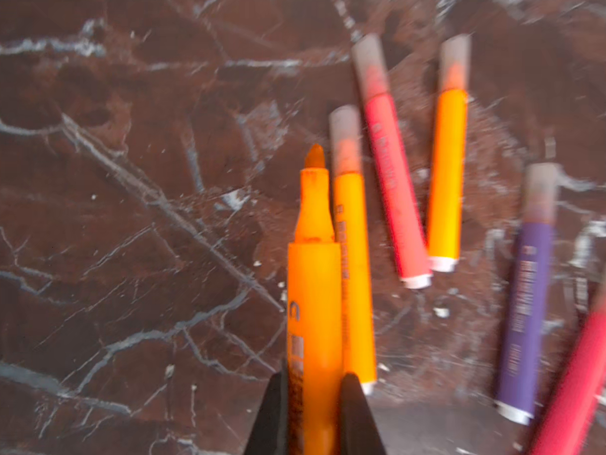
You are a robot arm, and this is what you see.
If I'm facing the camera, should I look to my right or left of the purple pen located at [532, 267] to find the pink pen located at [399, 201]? right
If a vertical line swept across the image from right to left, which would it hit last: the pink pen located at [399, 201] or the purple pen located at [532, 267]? the pink pen
